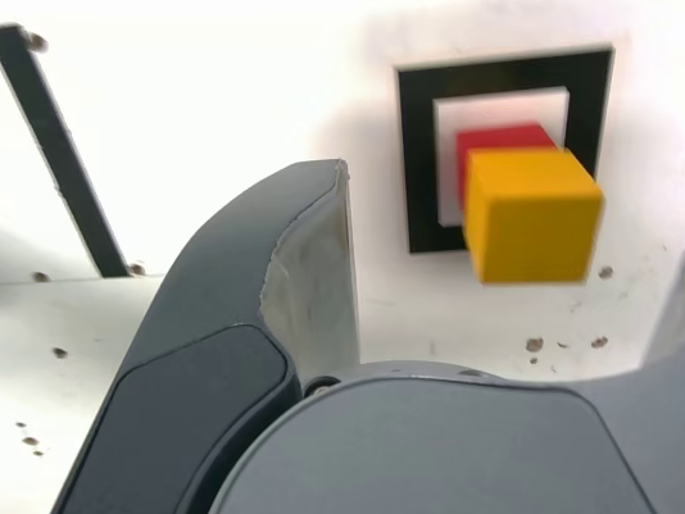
<question>The straight black strip — how long is it in mm? Reply in plain English.</question>
<answer>I'd guess 148 mm.</answer>
<question>The red cube seen at (500, 140) or the yellow cube seen at (530, 214), which one's closer? Reply in plain English.</question>
<answer>The yellow cube.</answer>
